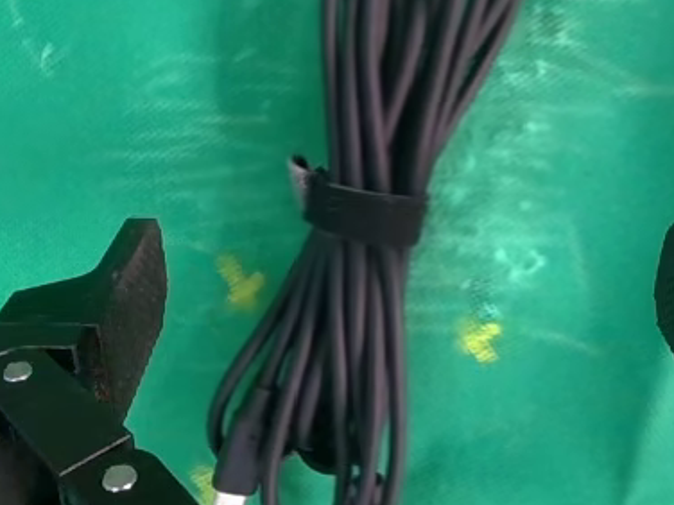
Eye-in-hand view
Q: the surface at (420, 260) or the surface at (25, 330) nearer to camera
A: The surface at (25, 330).
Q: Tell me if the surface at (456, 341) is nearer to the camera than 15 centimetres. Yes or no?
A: No.
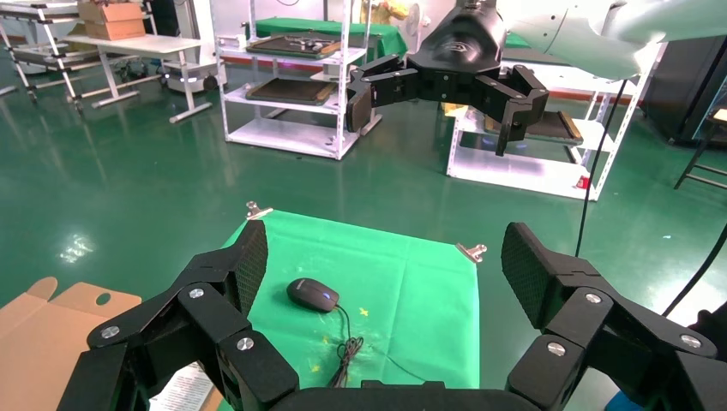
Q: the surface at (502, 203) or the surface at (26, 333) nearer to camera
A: The surface at (26, 333).
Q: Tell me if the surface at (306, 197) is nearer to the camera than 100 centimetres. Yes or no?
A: No.
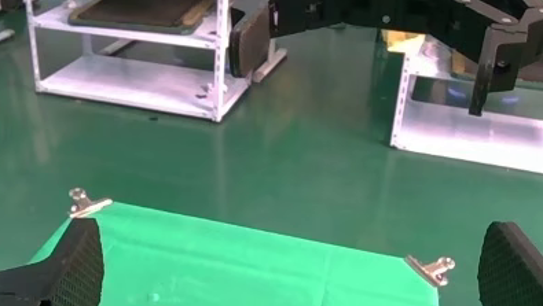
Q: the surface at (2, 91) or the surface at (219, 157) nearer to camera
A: The surface at (219, 157).
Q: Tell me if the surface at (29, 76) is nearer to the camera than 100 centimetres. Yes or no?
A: No.
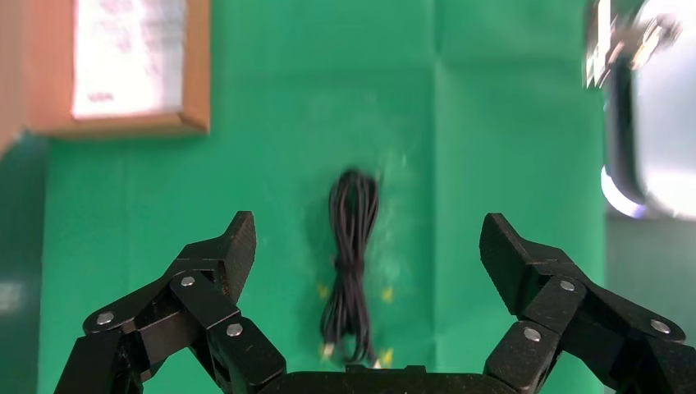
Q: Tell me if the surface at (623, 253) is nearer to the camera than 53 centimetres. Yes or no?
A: Yes.
